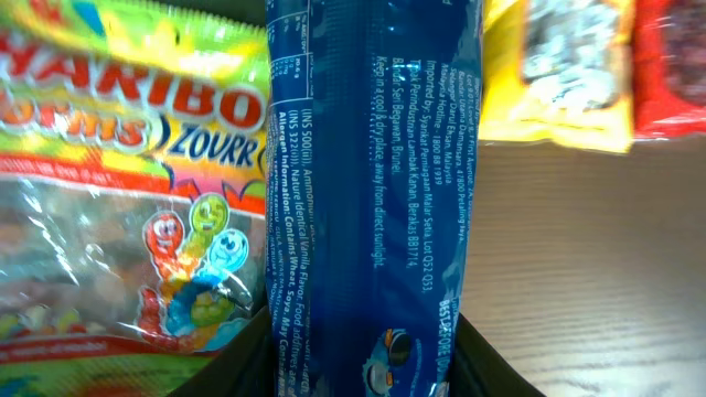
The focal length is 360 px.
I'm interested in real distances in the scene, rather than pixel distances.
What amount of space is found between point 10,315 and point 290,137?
153 mm

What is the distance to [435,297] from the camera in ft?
0.221

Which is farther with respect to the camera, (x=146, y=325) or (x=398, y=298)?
(x=146, y=325)

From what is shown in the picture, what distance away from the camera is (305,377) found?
70 millimetres

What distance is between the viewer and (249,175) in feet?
0.548

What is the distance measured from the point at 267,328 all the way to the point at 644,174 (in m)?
0.296

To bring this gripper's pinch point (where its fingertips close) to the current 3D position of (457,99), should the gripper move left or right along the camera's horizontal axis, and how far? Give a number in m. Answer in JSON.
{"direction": "right", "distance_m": 0.020}

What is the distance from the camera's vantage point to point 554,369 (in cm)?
24.4

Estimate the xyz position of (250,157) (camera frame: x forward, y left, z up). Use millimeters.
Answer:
(167, 49, 20)

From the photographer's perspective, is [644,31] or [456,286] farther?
[644,31]

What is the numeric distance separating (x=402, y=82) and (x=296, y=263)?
0.039 meters

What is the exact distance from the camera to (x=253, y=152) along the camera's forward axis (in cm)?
16.7

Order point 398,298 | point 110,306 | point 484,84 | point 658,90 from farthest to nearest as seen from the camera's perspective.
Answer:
point 658,90 > point 484,84 > point 110,306 > point 398,298

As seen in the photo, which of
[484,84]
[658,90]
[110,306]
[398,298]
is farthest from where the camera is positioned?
[658,90]

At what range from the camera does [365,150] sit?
63mm

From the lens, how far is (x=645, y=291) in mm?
265

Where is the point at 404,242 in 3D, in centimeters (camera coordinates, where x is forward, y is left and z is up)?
(6.5, -0.9, -0.8)

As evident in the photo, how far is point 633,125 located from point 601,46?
0.061m

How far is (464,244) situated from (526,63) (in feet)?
0.550

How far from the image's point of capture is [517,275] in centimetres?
23.2

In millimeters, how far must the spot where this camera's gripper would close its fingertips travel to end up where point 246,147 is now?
104

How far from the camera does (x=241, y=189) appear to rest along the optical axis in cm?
16.6

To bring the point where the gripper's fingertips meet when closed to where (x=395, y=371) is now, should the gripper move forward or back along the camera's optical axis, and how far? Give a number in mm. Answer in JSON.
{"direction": "back", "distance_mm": 29}

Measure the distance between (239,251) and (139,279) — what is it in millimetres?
43

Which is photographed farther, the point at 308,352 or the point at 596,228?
the point at 596,228

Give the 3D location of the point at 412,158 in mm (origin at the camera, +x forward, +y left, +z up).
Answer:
(64, -10, 7)

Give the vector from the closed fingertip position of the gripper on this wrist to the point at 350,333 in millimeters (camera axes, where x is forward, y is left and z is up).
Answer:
(-30, 0, 9)
